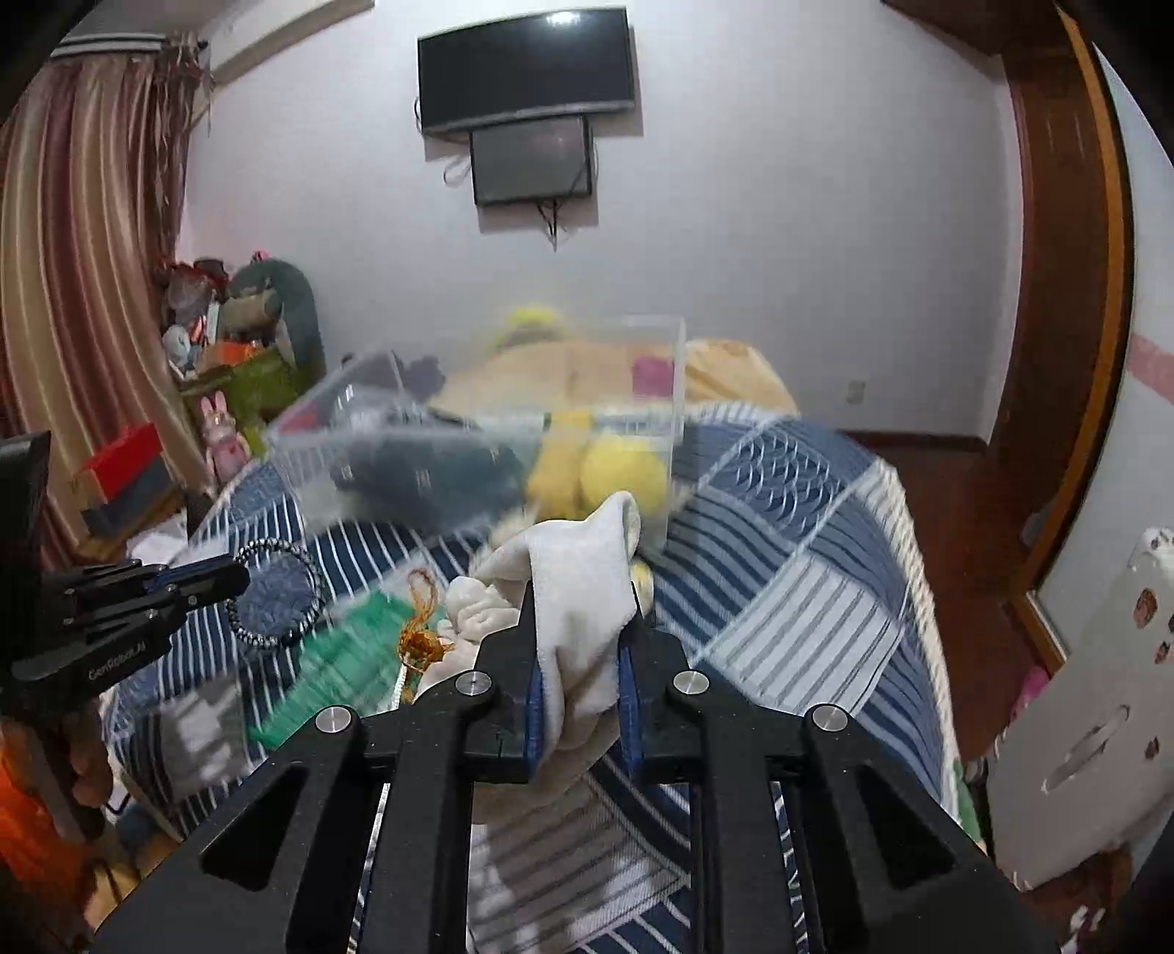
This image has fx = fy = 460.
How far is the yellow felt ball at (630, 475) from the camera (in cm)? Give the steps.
Real size ~ 3.9 cm
Opposite edges: (581, 469), (667, 480)
Apparent size = sqrt((667 - 581)**2 + (480 - 469)**2) = 87 px
Distance = focal length * real size / apparent size = 460 * 3.9 / 87 = 20.6 cm
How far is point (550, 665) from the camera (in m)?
0.089
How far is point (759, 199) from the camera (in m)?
1.213
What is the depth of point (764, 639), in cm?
18.2
